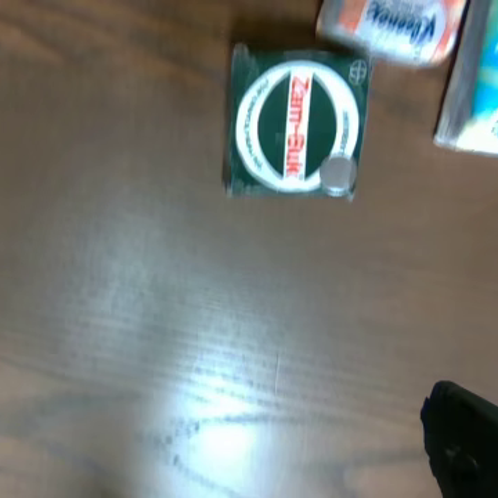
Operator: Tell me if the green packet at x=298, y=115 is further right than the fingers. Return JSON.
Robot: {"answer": true}
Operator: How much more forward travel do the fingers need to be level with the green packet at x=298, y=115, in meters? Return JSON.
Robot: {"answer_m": 0.135}
